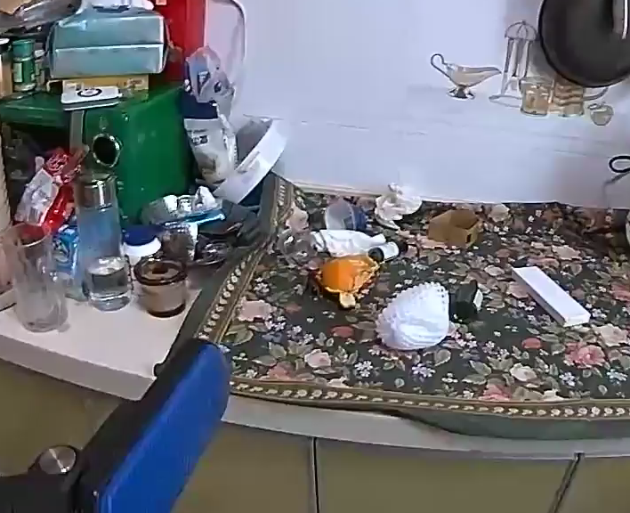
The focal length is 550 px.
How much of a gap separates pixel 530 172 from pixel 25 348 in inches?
36.44

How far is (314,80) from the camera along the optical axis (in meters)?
0.992

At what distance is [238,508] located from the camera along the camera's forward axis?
762 millimetres

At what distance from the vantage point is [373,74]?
37.98 inches

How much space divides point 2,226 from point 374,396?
21.63 inches

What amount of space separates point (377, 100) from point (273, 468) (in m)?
0.664

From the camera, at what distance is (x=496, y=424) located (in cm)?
56.9

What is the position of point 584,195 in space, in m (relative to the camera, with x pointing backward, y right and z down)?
(-0.986, 0.530, -0.116)

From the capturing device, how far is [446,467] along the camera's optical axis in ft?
2.088

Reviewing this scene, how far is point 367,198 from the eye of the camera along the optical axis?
106.0cm

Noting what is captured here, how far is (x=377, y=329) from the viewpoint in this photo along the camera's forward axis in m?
0.684

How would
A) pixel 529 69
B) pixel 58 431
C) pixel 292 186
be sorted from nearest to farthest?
pixel 58 431, pixel 529 69, pixel 292 186

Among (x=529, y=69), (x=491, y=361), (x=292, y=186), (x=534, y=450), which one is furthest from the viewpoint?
(x=292, y=186)

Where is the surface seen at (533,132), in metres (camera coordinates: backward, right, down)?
(-0.952, 0.408, -0.233)

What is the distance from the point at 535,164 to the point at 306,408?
673 mm

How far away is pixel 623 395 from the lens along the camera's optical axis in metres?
0.589

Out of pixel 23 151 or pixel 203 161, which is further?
pixel 203 161

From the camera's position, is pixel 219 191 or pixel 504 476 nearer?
pixel 504 476

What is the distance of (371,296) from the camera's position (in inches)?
31.90

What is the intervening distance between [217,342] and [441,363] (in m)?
0.287

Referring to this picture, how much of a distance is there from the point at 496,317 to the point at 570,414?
213 mm

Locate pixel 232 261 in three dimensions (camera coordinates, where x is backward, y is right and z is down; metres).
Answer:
(-0.823, -0.125, 0.009)
